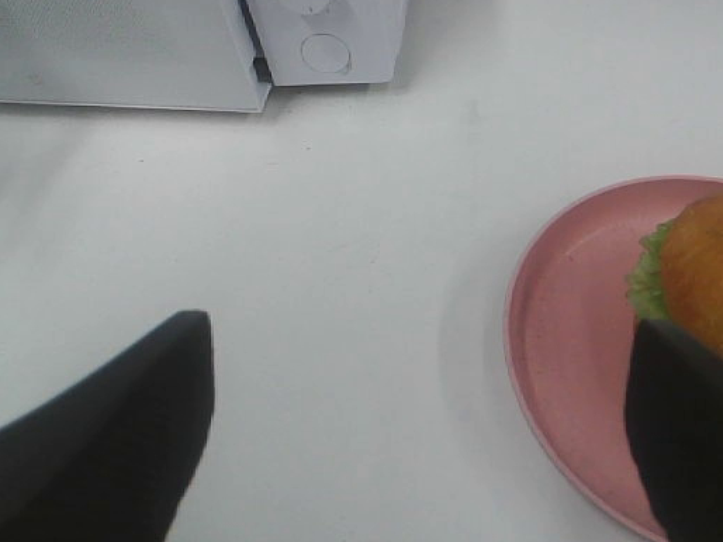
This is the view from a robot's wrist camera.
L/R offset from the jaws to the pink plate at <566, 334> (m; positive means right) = 0.08
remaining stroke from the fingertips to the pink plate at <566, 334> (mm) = 225
